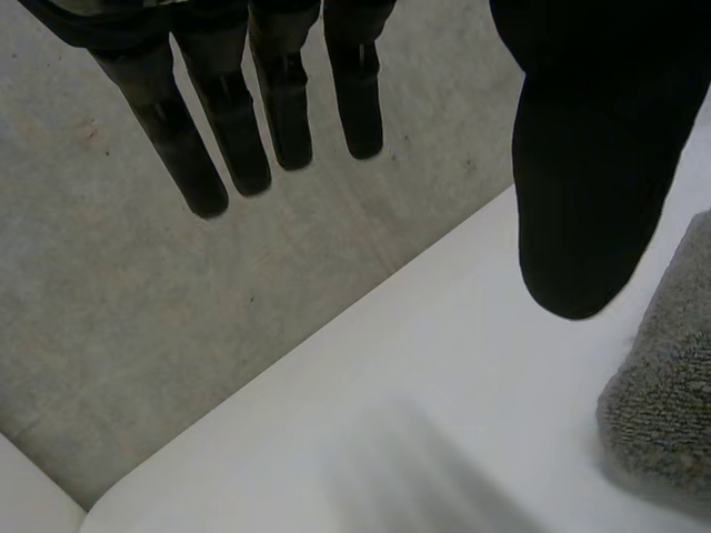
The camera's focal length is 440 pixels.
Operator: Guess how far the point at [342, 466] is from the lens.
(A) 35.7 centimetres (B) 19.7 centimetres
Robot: A
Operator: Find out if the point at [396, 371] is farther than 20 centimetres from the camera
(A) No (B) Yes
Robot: B
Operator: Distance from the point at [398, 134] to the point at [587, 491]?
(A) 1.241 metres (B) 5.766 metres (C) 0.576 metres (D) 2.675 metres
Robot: C
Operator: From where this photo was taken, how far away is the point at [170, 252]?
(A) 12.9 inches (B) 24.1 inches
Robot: B
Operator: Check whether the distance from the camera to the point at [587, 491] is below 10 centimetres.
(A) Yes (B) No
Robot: B
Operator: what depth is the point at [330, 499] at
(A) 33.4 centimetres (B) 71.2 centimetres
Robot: A
